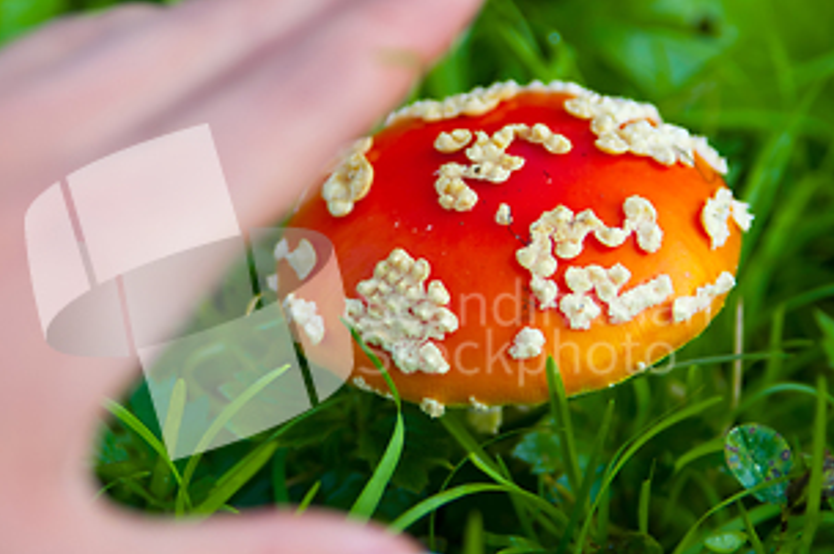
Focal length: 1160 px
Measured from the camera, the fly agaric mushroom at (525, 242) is 18.8 centimetres away.
